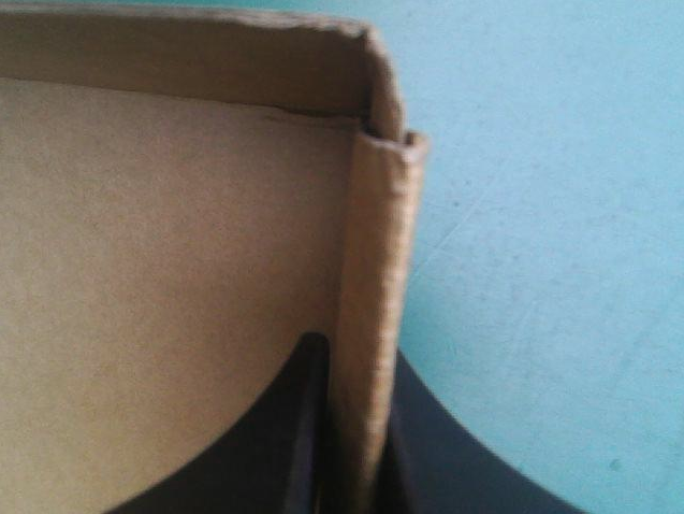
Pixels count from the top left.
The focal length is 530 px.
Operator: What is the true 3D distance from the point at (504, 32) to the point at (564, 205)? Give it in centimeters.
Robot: 7.2 cm
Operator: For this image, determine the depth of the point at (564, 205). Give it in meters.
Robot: 0.208 m
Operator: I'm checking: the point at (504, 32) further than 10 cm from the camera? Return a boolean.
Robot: True
